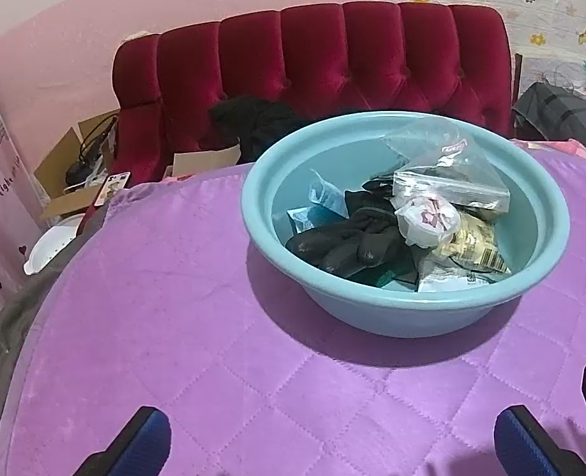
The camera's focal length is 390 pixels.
Query: Work out how far the spot at (0, 181) is from the camera's viewpoint. In mm, please.
Result: 1140 millimeters.
Query: Work out how far the spot at (529, 332) is from the camera's viewpoint. In mm, please.
Result: 280 millimeters.
Query: Work out how far the spot at (539, 90) is from the camera's viewpoint. In mm, please.
Result: 1157 millimeters.
Query: Work out how far the spot at (193, 368) is from the camera's viewpoint. In mm, please.
Result: 301 millimeters.
Query: Work out how far the spot at (133, 77) is from the camera's viewpoint. In mm, please.
Result: 1057 millimeters.
